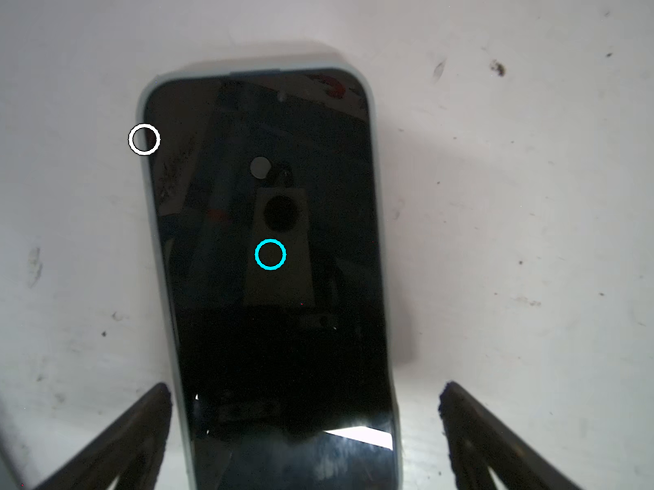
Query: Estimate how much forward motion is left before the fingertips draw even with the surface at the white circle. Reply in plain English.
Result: Something like 2.5cm.
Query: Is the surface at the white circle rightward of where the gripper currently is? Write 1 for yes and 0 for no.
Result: 0
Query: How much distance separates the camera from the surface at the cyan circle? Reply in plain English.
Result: I'd say 8.9cm.
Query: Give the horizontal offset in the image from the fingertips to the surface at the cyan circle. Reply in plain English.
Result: About 1.0cm left, I think.
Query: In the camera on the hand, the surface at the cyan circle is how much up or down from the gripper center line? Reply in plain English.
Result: I'd say 4.4cm up.
